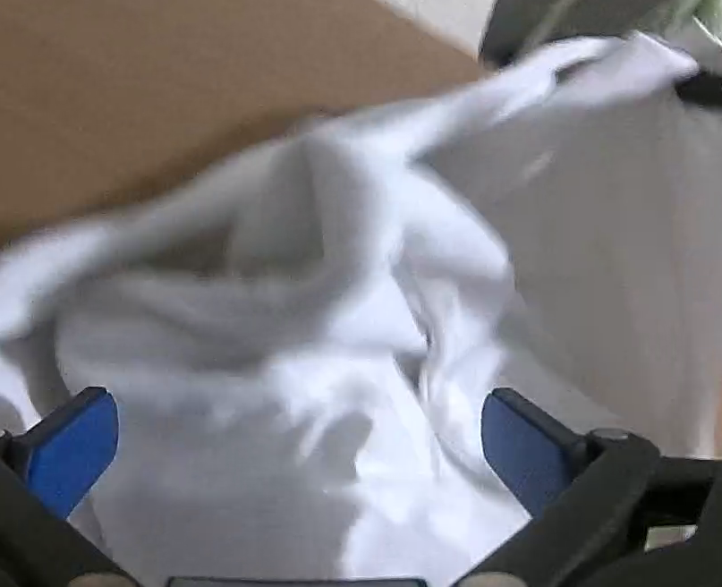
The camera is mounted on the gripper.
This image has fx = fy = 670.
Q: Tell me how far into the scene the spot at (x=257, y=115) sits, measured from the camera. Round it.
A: 39 cm.
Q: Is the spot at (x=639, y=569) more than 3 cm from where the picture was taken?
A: Yes.
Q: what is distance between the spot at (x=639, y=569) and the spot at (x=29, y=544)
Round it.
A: 7 cm.
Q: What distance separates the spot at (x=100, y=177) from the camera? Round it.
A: 28 cm.
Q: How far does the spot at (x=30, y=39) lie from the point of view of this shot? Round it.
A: 31 cm.
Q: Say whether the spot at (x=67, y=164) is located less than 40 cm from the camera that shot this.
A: Yes.
